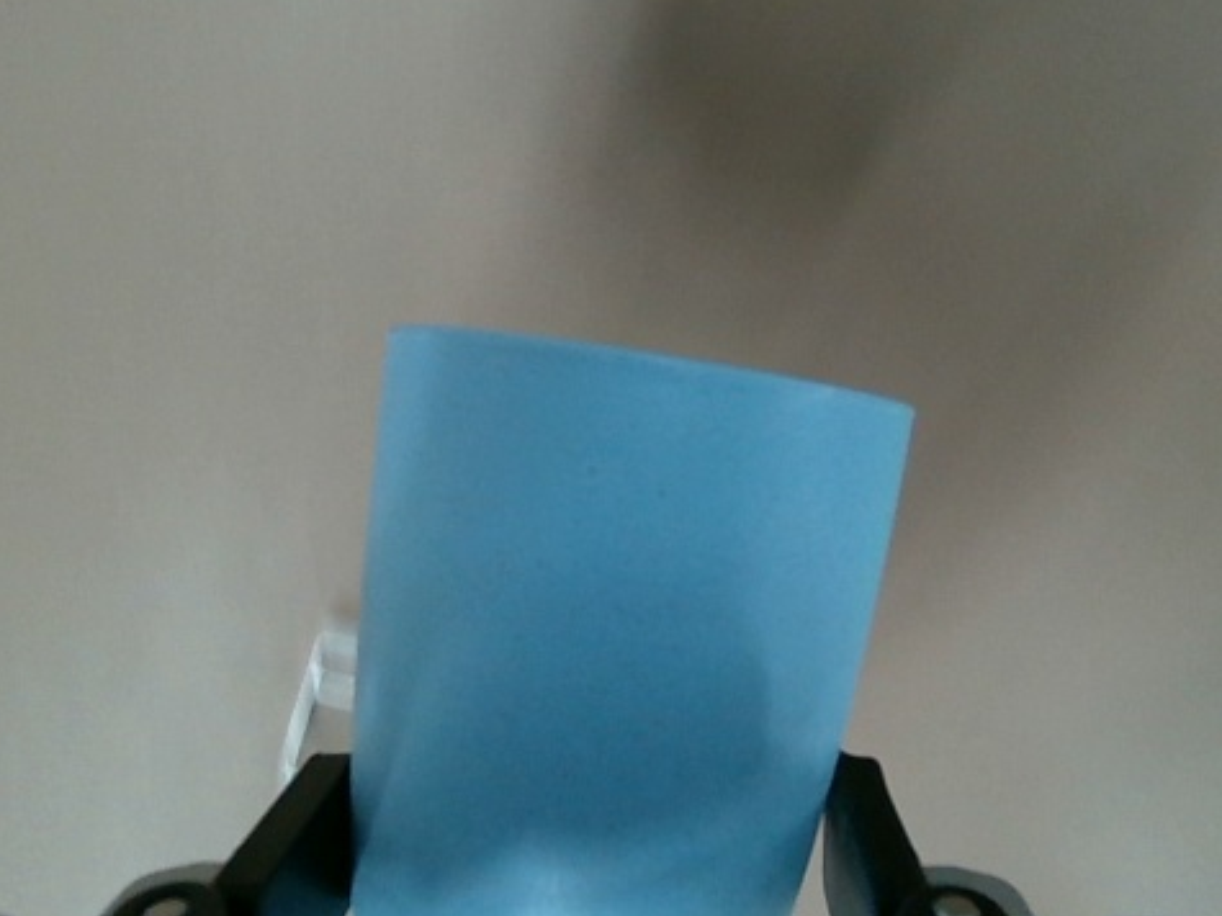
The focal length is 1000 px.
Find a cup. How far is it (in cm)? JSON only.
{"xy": [629, 546], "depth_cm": 11.3}
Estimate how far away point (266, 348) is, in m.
0.384
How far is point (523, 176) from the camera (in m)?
0.355
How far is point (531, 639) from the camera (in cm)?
11.6
